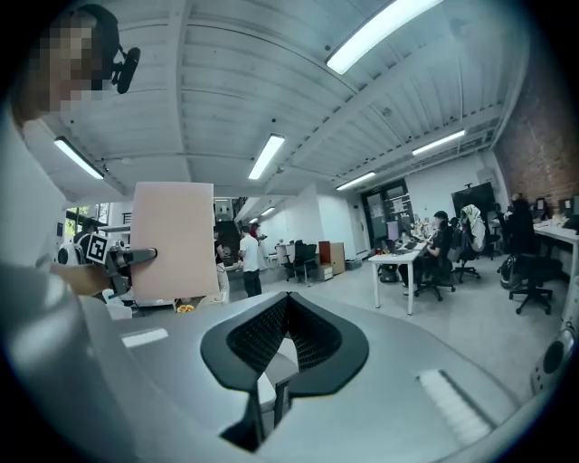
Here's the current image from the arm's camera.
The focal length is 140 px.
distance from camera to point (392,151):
2.6 m
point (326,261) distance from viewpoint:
3.6 m
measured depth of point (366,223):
4.8 m
